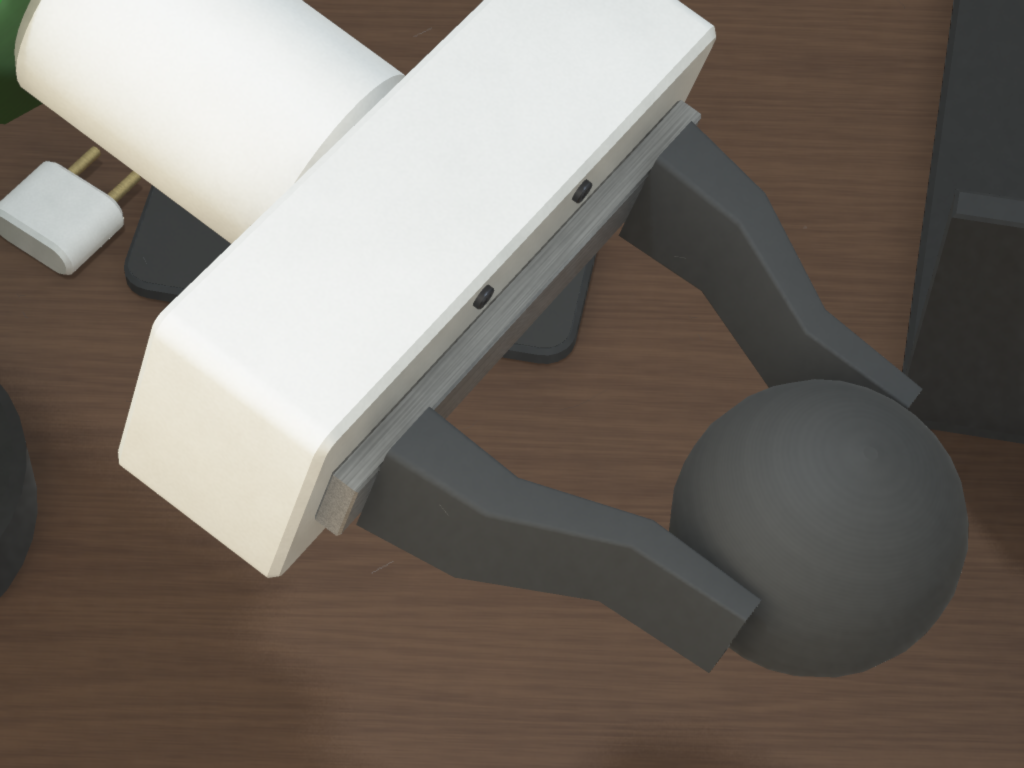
Q1. Say which is nearer to the lens: the plug at (x=62, y=214) or pixel (x=343, y=527).
A1. pixel (x=343, y=527)

Q2. Which one is closer up, the ball at (x=826, y=524) or pixel (x=162, y=254)?
A2. ball at (x=826, y=524)

Q3. How far is it from pixel (x=343, y=527) over to the ball at (x=826, y=524), in centimeters? Just the number.
A3. 8.8

Q4. I'm checking: pixel (x=112, y=206) further than 50 cm from the camera?
A4. Yes

Q5. Distance of pixel (x=179, y=158) from the lens, in centimeters? Just the number.
A5. 54.4

Q6. How far back from the lens is pixel (x=794, y=121), in centimeters? Just the number.
A6. 103.9

Q7. Please give distance of the plug at (x=62, y=214) from pixel (x=112, y=206). Answer in centimeters. Just the number.
A7. 1.8

Q8. am i right that pixel (x=728, y=317) is further from camera than pixel (x=647, y=735)
A8. No

